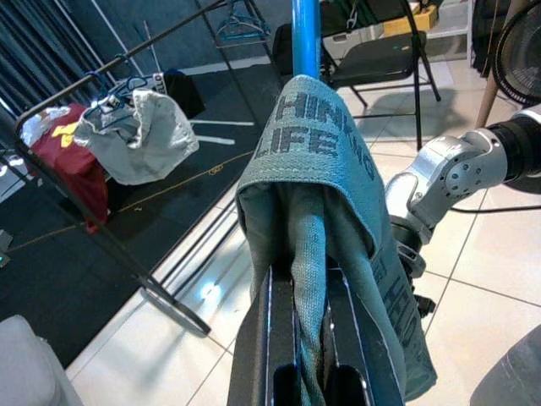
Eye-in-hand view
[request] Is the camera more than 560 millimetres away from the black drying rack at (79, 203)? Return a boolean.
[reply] true
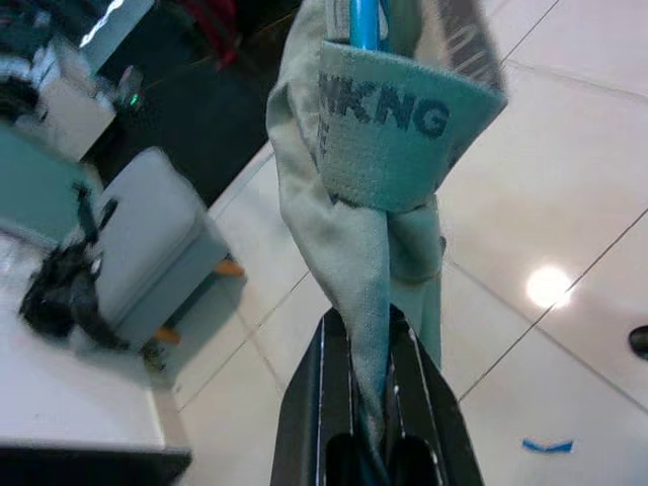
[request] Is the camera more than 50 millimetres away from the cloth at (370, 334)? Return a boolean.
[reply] true
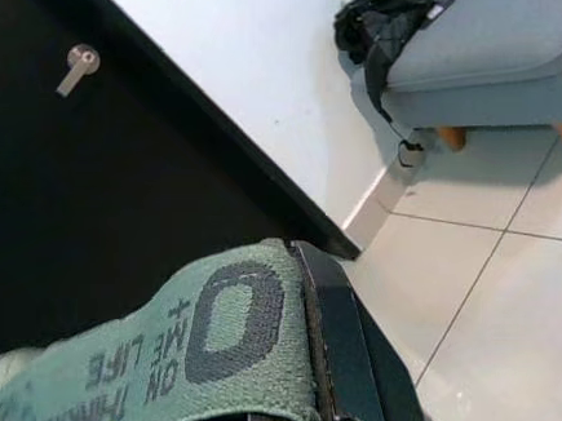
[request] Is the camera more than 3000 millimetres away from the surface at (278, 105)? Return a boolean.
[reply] false
